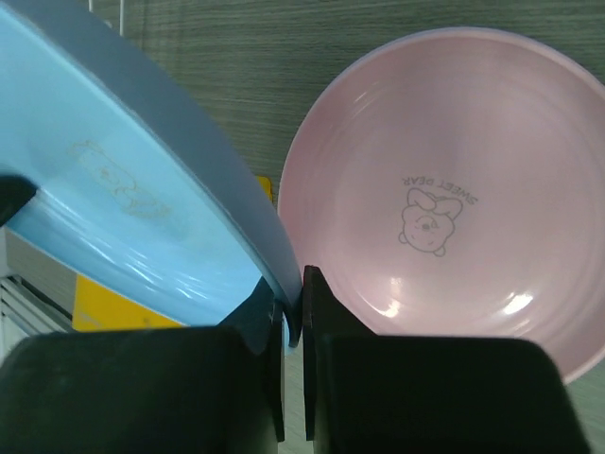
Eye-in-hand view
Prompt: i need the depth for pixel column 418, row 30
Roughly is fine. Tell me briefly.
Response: Roughly 9 inches.

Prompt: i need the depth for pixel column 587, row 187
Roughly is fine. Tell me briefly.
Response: Roughly 7 inches.

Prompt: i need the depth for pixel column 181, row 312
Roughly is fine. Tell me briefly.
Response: Roughly 8 inches.

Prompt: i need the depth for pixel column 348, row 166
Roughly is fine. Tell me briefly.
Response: Roughly 10 inches.

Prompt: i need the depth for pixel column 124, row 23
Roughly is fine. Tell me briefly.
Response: Roughly 15 inches.

